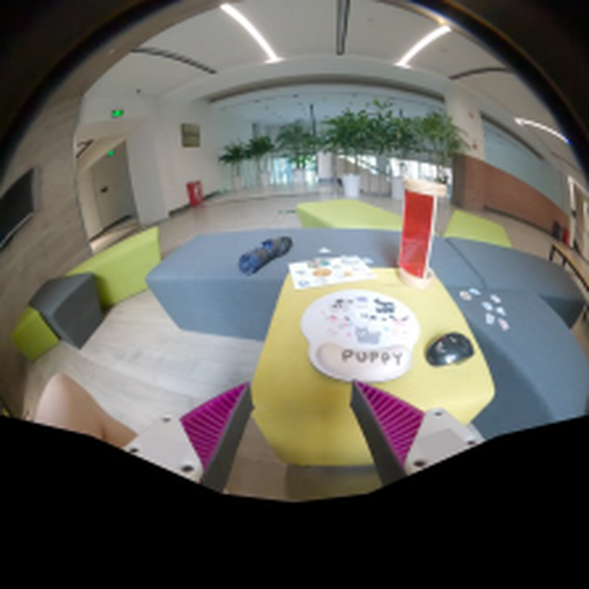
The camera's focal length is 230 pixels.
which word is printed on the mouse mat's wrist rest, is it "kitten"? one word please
puppy
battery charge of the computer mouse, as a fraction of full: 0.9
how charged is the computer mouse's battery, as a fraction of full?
the mouse's battery charge is 0.9 of full.
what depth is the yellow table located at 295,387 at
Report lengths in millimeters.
Approximately 323 mm
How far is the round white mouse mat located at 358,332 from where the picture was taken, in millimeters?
Approximately 398 mm
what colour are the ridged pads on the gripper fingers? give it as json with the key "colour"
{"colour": "magenta"}
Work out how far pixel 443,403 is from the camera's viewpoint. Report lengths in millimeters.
Approximately 255 mm
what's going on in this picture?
a gripper is pointed at a yellow table with a mouse mat, a computer mouse and a red and wooden stand on it, in a bright lounge with grey and green seating and tall plants behind.
